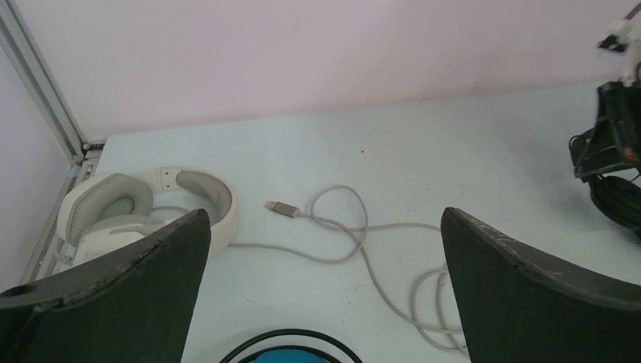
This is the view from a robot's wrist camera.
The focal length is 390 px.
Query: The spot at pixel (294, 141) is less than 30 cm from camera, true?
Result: No.
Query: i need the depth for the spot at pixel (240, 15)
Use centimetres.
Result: The camera is 62.1 cm from the spot at pixel (240, 15).
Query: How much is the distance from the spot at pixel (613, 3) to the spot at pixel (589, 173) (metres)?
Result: It comes to 0.464 m.
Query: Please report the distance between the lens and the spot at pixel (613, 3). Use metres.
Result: Roughly 0.719 m from the viewpoint.
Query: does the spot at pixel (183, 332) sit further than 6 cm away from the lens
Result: Yes.
